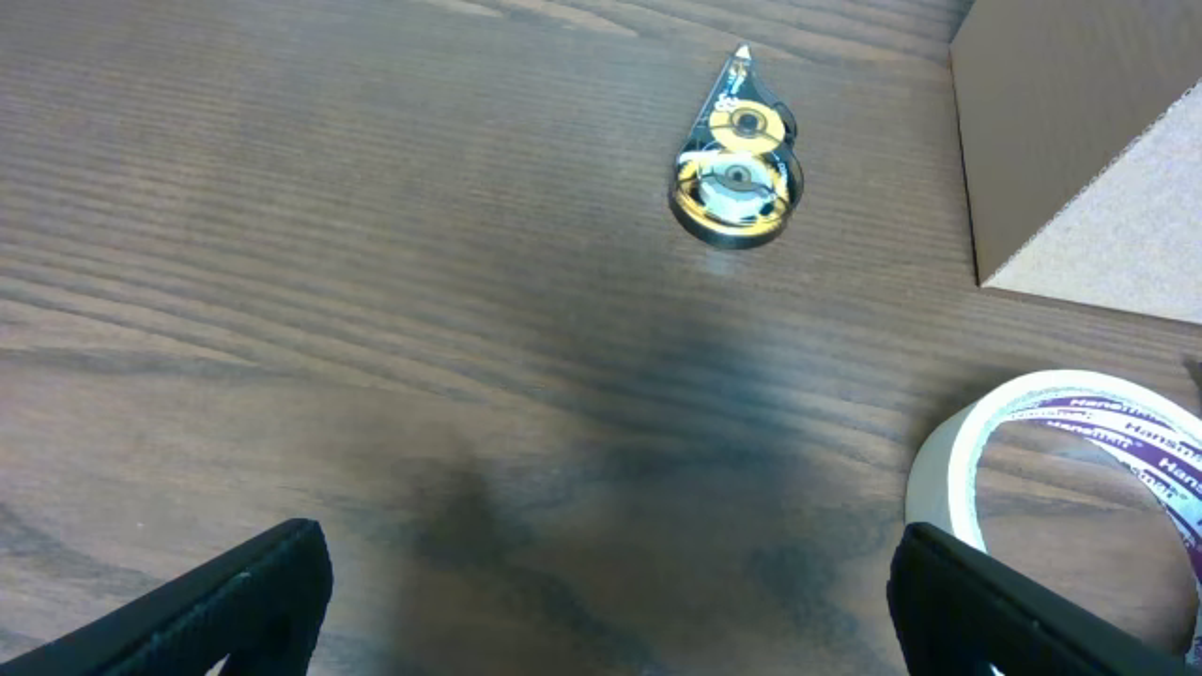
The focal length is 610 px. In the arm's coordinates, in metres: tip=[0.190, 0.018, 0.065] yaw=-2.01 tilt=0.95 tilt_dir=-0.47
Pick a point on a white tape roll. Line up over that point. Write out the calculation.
White tape roll: pixel (1120, 415)
Going straight down, the gripper lands at: (589, 600)
Offset right in the picture ≈ 0.152 m
Offset up in the picture ≈ 0.048 m
Picture right, in the arm's axes = (cos(yaw), sin(yaw)) = (cos(-2.01), sin(-2.01)) = (-0.425, -0.905)
Picture up, in the arm's axes = (-sin(yaw), cos(yaw)) = (0.905, -0.425)
Move = offset right × picture right + offset up × picture up = 0.152 × (-0.425, -0.905) + 0.048 × (0.905, -0.425) = (-0.021, -0.158) m
New position = tip + move = (0.190, 0.018) + (-0.021, -0.158) = (0.169, -0.140) m
Distance to move = √((-0.021)² + (-0.158)²) = 0.159 m
Lined up before moving (within 0.02 m)? 0.159 ≥ 0.02, so no
